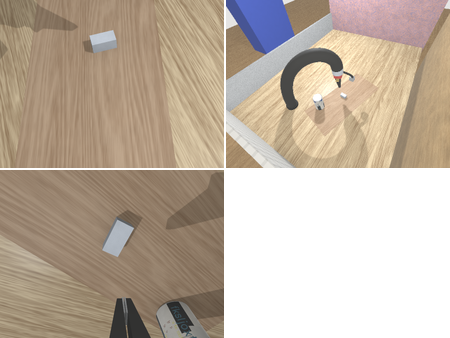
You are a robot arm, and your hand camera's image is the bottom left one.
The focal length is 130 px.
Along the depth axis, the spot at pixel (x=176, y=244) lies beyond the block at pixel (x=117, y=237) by 32 millimeters.
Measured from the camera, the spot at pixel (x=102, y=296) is 247 millimeters away.
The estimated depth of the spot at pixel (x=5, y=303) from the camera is 249 millimeters.
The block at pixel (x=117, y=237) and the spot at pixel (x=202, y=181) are 131 millimeters apart.
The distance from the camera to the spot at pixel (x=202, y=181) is 170 millimeters.
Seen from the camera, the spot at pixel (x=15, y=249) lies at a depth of 204 millimeters.
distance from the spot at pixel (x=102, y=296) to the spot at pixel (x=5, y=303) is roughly 184 millimeters
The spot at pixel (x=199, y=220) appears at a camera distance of 191 millimeters.
